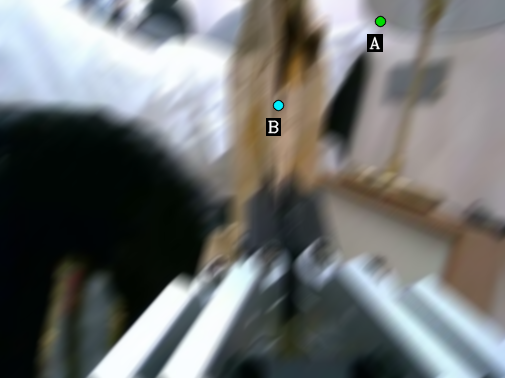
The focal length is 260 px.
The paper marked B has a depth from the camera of 13.4 centimeters.
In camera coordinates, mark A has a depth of 71.9 centimeters.
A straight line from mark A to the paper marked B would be 75.6 centimeters long.
